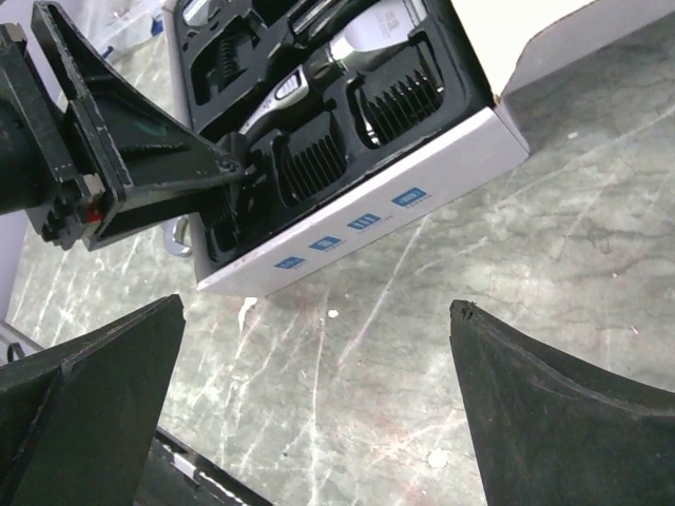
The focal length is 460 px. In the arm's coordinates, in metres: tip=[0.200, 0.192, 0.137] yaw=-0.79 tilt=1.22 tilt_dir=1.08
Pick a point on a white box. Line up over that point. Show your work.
White box: pixel (471, 148)
Where the gripper would land: (468, 331)
Error right in the picture ≈ 0.027 m
Error up in the picture ≈ 0.080 m
Picture right, in the arm's axes = (cos(yaw), sin(yaw)) = (cos(-0.79), sin(-0.79)) = (0.704, -0.710)
Picture up, in the arm's axes = (-sin(yaw), cos(yaw)) = (0.710, 0.704)
Move = error right * picture right + error up * picture up = 0.027 * (0.704, -0.710) + 0.080 * (0.710, 0.704) = (0.076, 0.037) m
New position = tip + move = (0.200, 0.192) + (0.076, 0.037) = (0.276, 0.229) m
Distance to move = sqrt(0.076^2 + 0.037^2) = 0.085 m
Lined up before the move (within 0.02 m)? 0.085 >= 0.02, so no
